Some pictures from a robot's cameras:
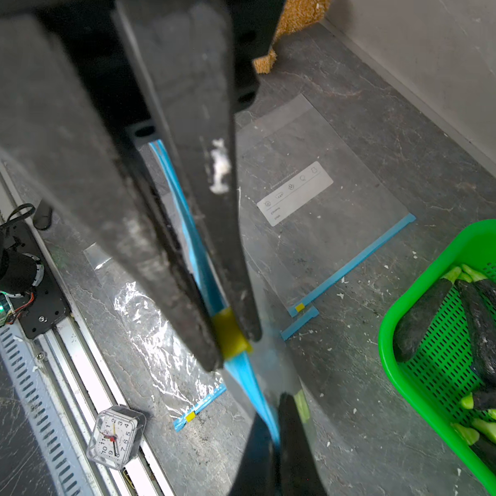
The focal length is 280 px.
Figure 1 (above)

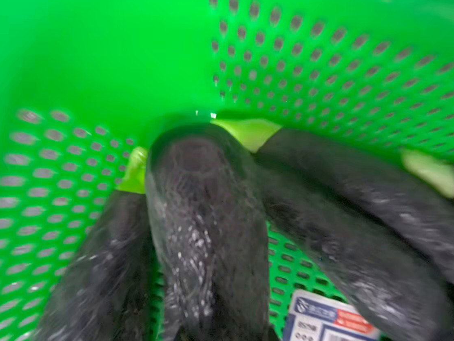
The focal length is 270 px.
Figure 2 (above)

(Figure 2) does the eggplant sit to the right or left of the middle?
right

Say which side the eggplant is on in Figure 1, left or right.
right

